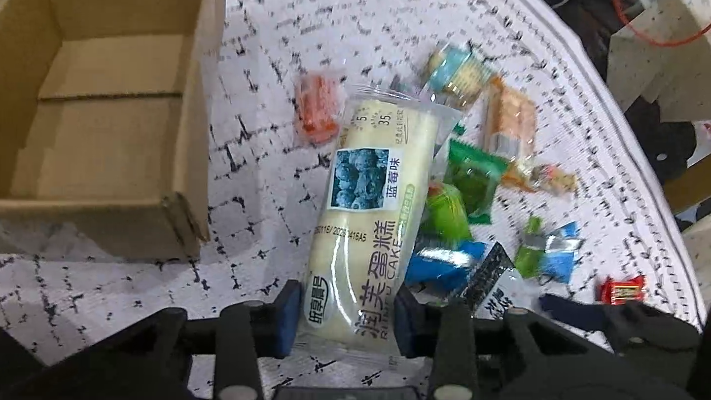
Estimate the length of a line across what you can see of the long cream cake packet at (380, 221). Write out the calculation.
Actual size ≈ 3.9 cm
Edges: (323, 207), (417, 231)
Apparent size = √((417 - 323)² + (231 - 207)²) = 97 px
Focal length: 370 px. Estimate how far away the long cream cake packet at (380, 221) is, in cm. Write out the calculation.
Distance = focal length · actual size / apparent size = 370 · 3.9 / 97 = 14.9 cm
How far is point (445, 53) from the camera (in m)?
0.273
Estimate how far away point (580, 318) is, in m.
0.201
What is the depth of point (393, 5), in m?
0.320
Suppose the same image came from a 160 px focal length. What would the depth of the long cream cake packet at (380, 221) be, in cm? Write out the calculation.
Distance = focal length · actual size / apparent size = 160 · 3.9 / 97 = 6.4 cm
